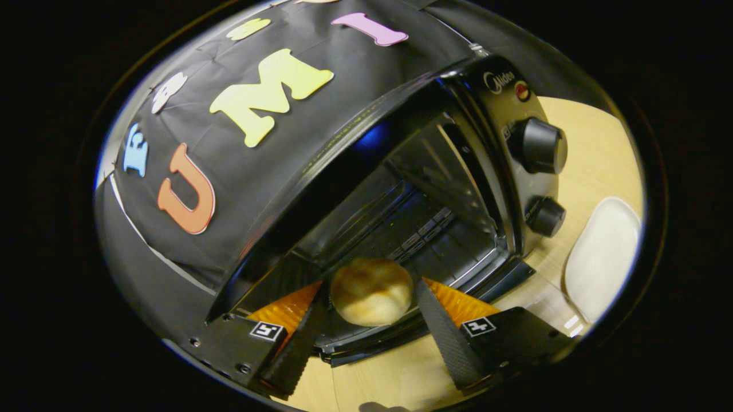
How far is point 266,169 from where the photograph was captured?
17.81 inches

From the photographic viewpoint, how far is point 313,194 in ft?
0.206

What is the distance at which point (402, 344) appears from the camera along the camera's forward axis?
0.487 ft

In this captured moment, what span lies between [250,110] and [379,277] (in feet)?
1.977

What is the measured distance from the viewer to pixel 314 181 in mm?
61

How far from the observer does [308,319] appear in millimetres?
86

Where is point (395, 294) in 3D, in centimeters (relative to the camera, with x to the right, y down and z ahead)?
(2.0, 6.9, 11.7)

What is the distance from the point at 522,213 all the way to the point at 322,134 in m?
0.488

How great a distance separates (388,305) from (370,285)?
2.2cm

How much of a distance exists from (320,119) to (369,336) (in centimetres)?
54.3

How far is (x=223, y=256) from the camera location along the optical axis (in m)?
0.475

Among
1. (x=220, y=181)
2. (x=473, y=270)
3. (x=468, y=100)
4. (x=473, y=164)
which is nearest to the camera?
(x=468, y=100)

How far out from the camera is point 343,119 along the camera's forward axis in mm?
444

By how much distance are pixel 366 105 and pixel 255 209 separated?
469 mm

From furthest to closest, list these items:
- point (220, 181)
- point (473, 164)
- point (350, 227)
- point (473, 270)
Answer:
point (220, 181), point (350, 227), point (473, 270), point (473, 164)

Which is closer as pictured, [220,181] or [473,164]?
[473,164]

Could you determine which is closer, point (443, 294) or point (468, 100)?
point (468, 100)

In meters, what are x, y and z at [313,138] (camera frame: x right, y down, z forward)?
(-0.149, -0.221, 0.452)

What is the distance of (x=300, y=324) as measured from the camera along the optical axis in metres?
0.076

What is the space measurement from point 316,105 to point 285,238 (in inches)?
19.90

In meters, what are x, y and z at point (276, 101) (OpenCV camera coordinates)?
(-0.270, -0.363, 0.397)

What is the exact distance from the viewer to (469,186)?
11.2cm
